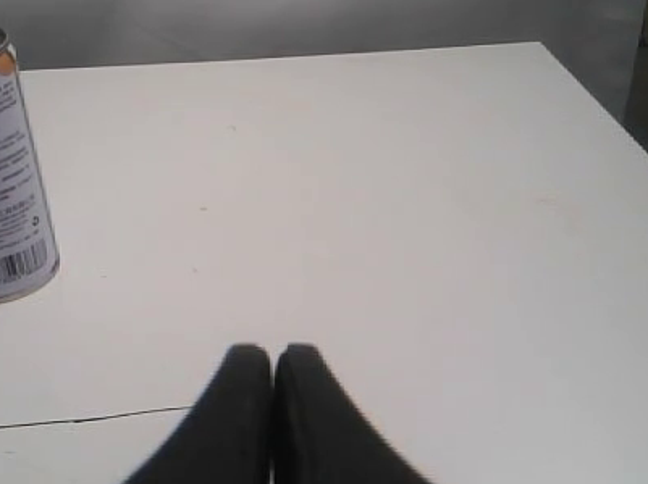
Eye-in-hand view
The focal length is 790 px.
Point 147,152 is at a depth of 0.545 metres.
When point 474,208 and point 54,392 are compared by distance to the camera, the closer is point 54,392.
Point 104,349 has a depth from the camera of 0.385 metres.
